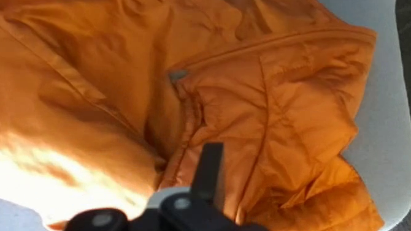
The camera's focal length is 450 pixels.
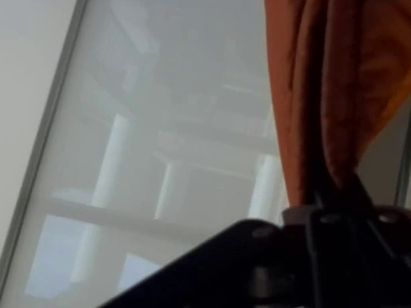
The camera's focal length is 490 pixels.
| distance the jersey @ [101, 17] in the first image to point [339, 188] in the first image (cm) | 25.8 |
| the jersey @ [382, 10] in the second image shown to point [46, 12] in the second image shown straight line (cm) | 161.5 |
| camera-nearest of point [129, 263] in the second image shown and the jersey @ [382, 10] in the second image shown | jersey @ [382, 10] in the second image shown |
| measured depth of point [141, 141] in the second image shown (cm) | 157.8 |
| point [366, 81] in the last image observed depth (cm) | 13.7 |
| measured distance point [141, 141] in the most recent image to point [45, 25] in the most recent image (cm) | 47.7 |
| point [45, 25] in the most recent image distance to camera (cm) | 159.1 |
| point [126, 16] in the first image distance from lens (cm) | 43.1 |
